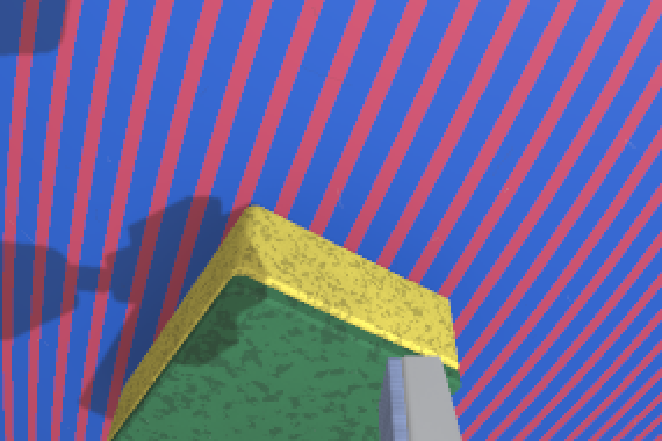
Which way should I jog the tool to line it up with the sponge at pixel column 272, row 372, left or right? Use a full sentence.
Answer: Relative to the gripper, the sponge at pixel column 272, row 372 is on the right.
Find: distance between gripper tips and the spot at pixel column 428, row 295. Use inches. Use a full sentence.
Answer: From the fingertips, the distance to the spot at pixel column 428, row 295 comes to 4.4 inches.
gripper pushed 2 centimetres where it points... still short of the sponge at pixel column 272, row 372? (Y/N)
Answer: Y.
